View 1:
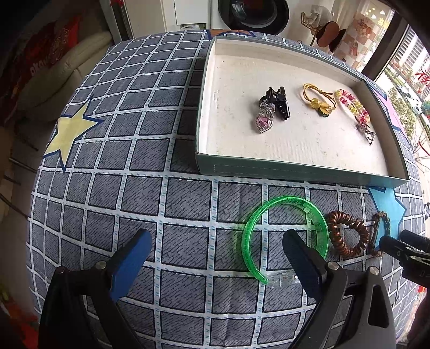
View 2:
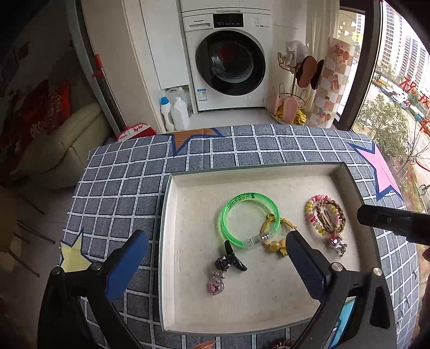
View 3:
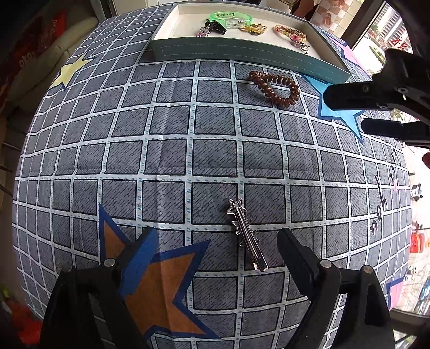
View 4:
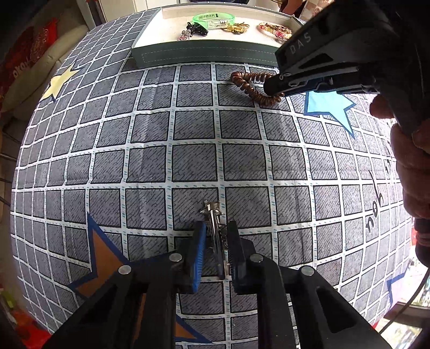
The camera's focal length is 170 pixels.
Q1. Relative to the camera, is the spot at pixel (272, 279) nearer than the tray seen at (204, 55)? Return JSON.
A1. {"answer": true}

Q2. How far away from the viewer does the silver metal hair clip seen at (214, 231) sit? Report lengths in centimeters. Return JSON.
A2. {"answer_cm": 12.3}

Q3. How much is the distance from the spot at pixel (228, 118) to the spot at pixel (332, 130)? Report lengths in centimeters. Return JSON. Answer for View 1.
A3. {"answer_cm": 12.8}

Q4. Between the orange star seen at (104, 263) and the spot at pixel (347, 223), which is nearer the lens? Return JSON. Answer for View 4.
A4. {"answer": "orange star seen at (104, 263)"}

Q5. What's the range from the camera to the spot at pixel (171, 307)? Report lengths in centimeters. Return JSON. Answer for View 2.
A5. {"answer_cm": 15.2}

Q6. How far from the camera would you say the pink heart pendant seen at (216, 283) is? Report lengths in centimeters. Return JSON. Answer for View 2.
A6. {"answer_cm": 16.9}

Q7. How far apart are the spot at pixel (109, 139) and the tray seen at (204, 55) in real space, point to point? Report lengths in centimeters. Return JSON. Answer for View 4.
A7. {"answer_cm": 14.7}

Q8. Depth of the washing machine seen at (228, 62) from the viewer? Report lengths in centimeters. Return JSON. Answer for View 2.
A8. {"answer_cm": 87.1}

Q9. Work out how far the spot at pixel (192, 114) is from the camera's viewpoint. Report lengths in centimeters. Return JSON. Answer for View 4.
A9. {"answer_cm": 15.0}

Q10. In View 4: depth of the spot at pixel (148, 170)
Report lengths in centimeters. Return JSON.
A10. {"answer_cm": 13.4}

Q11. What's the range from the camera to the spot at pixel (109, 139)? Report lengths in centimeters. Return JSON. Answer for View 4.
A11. {"answer_cm": 13.8}

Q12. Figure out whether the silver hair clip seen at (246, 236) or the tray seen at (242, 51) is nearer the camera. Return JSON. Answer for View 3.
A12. {"answer": "silver hair clip"}

